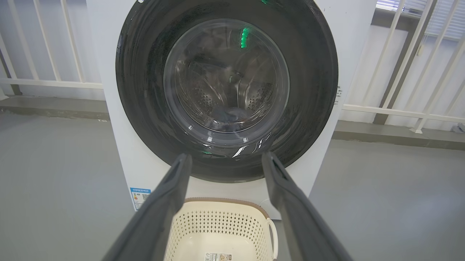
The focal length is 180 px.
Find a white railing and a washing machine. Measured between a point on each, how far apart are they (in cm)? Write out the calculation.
White railing: at (62, 84), depth ≈ 108.7 cm
Washing machine: at (226, 71), depth ≈ 40.5 cm
Gap in the image plane ≈ 106.4 cm
Depth gap = 108.7 - 40.5 = 68.2 cm
Distance = √(gap in the image plane² + depth gap²) = √(106.4² + 68.2²) = 126.4 cm
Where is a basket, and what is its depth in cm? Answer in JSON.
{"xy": [220, 230], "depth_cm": 55.6}
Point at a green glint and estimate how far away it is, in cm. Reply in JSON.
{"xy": [246, 30], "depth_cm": 34.7}
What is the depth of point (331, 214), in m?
0.65
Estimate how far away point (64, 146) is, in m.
0.86
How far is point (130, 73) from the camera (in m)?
0.35
